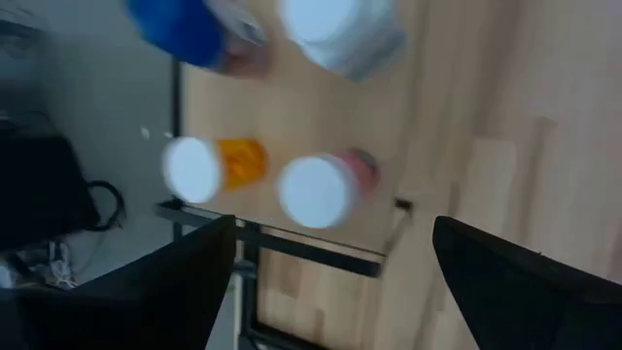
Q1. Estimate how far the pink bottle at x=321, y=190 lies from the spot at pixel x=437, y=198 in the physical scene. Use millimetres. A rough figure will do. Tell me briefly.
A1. Straight line: 231 mm.

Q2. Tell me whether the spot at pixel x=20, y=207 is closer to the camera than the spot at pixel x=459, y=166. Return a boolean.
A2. false

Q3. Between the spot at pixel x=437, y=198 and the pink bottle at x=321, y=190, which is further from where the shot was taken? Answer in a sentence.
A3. The spot at pixel x=437, y=198 is deeper.

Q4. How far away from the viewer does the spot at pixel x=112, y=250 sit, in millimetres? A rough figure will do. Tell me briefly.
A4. Around 1908 mm.

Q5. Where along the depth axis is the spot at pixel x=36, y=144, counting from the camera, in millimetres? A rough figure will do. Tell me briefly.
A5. 1758 mm.

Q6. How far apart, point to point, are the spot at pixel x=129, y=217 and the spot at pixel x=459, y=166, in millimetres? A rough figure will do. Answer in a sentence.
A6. That's roughly 1911 mm.

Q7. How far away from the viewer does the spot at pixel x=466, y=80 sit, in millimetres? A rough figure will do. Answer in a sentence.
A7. It's 323 mm away.

